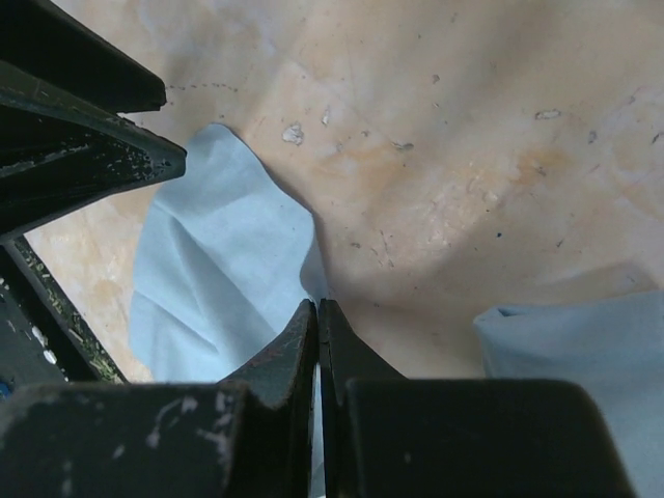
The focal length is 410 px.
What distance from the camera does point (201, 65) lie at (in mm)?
168

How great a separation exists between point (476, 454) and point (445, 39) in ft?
0.41

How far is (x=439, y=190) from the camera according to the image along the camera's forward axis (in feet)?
0.43

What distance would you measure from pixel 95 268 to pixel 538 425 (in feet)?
0.78

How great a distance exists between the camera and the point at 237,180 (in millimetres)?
165

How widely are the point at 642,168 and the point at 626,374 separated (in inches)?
2.11

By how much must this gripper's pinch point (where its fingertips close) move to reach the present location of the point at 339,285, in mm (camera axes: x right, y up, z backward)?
(7, 8, -3)

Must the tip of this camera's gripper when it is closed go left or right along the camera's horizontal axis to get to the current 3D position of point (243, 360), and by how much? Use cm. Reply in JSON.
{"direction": "left", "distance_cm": 3.3}

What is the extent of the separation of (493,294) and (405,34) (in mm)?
87

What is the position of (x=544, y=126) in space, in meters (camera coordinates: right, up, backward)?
(0.061, 0.036, -0.115)

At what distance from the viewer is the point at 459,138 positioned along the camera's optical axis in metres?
0.13

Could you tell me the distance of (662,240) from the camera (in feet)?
0.35

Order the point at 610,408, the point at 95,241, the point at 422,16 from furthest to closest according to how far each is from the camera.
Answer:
the point at 95,241
the point at 422,16
the point at 610,408

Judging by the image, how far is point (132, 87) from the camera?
160 mm

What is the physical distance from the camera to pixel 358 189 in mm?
144

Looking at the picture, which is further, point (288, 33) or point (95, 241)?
point (95, 241)

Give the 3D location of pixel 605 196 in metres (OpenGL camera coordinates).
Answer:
(0.076, 0.015, -0.111)

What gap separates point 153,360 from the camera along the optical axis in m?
0.20

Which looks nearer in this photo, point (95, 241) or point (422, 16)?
point (422, 16)

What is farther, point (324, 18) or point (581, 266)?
point (324, 18)

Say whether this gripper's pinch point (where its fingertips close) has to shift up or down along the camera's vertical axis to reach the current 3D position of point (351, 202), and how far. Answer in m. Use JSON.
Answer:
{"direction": "up", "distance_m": 0.038}

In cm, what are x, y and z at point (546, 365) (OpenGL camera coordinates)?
(5.7, -3.0, -10.7)

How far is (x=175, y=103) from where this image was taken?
0.582 feet

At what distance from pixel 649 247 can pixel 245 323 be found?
0.14m

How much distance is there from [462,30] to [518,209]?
5.7cm

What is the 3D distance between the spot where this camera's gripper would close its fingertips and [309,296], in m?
0.008

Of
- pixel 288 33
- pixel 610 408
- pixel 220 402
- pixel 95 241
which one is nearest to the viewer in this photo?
pixel 220 402
